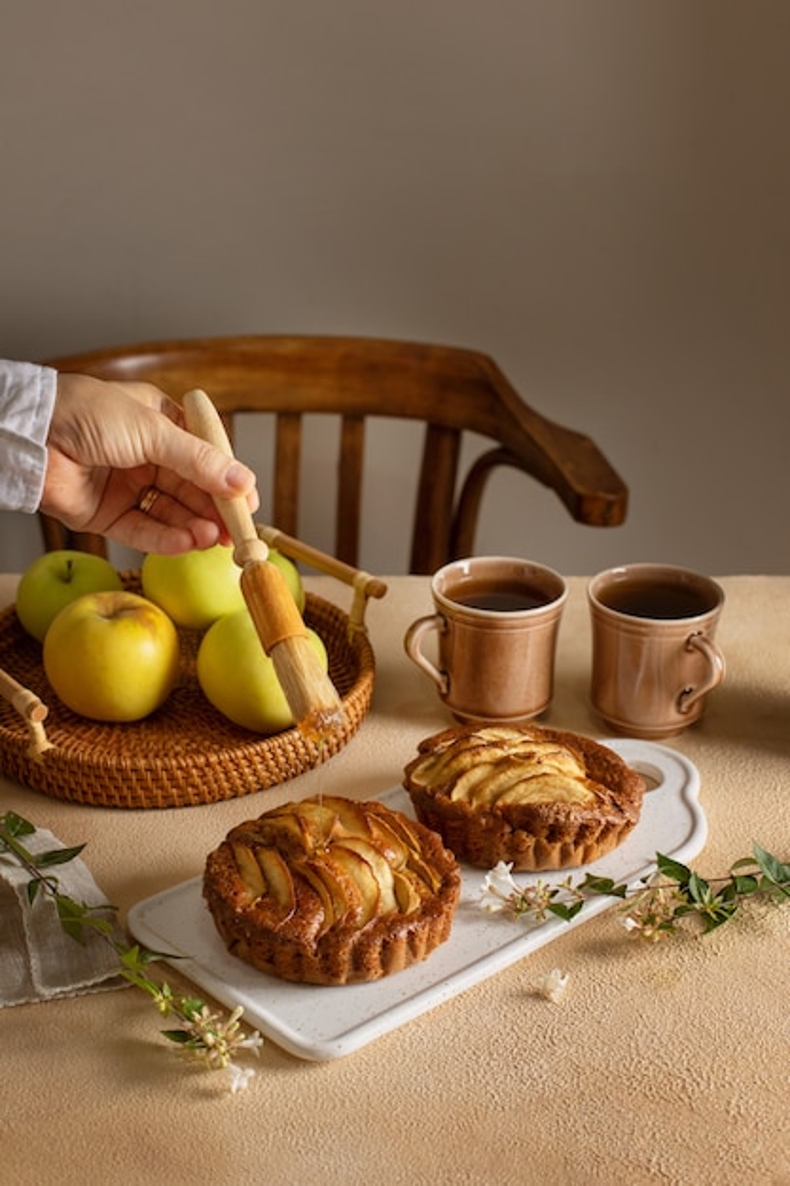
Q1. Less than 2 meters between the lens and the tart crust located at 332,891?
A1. yes

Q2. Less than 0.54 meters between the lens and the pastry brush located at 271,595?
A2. no

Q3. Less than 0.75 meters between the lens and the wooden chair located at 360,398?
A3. no

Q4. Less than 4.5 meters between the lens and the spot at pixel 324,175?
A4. yes

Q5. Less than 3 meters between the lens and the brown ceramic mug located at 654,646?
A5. yes

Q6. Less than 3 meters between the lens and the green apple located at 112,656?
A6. yes

